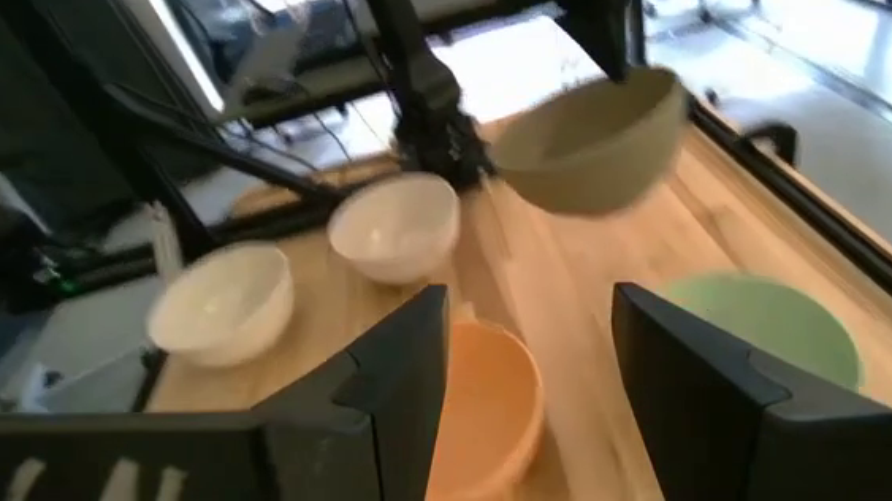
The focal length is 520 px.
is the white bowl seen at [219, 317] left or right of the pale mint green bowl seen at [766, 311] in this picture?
left

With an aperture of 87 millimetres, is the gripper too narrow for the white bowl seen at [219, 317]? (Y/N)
Y.

